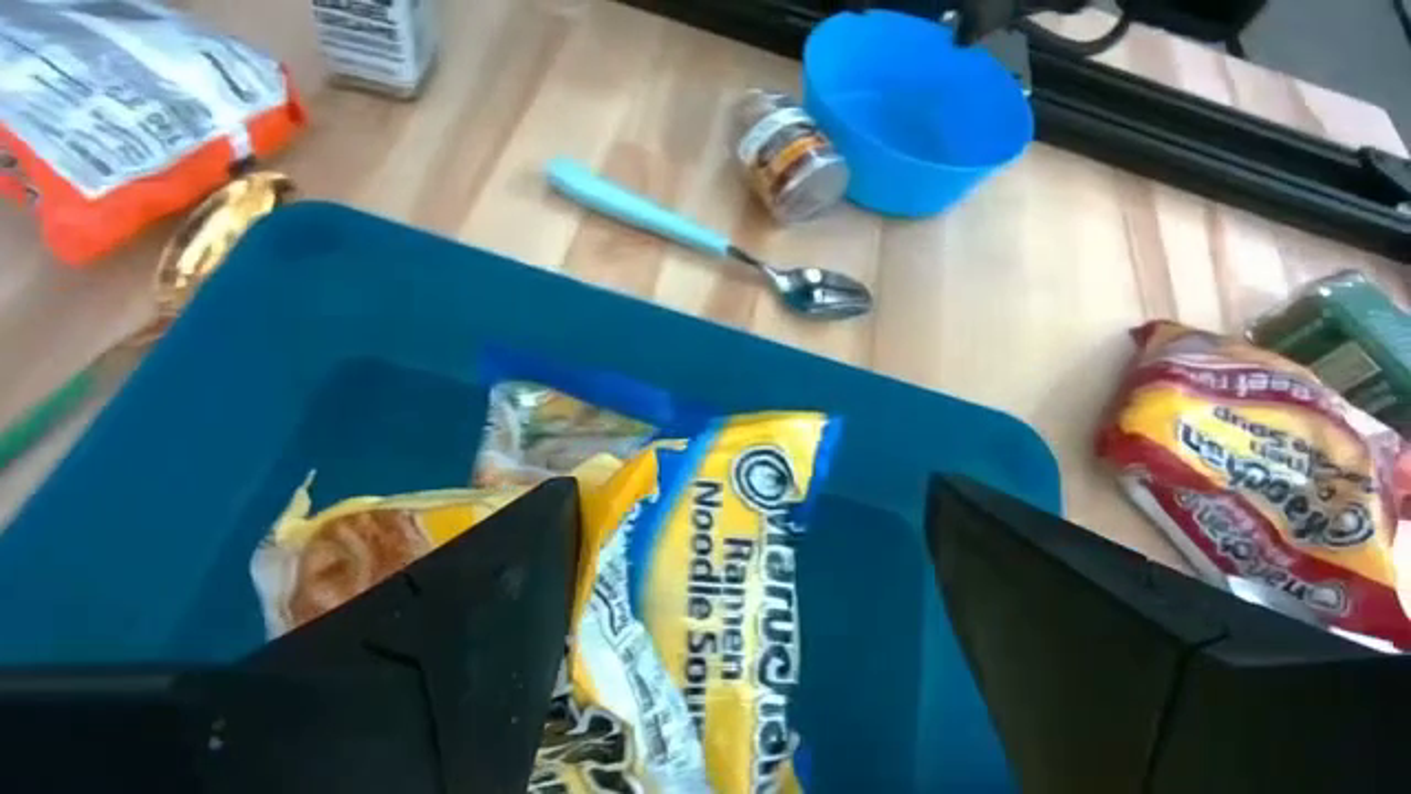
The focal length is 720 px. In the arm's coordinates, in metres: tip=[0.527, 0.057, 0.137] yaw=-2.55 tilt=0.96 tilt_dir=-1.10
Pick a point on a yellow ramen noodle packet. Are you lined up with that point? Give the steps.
Yellow ramen noodle packet: pixel (706, 585)
Where the gripper would land if lowered straight down: (682, 668)
Offset right in the picture ≈ 0.006 m
Offset up in the picture ≈ 0.021 m
Picture right, in the arm's axes = (cos(yaw), sin(yaw)) = (cos(-2.55), sin(-2.55)) = (-0.830, -0.558)
Picture up, in the arm's axes = (-sin(yaw), cos(yaw)) = (0.558, -0.830)
Move = offset right × picture right + offset up × picture up = 0.006 × (-0.830, -0.558) + 0.021 × (0.558, -0.830) = (0.007, -0.021) m
Target = tip + move = (0.527, 0.057) + (0.007, -0.021) = (0.534, 0.036) m
Length of the move = √(0.007² + (-0.021)²) = 0.022 m
Lined up (within 0.02 m)? 0.022 ≥ 0.02, so no
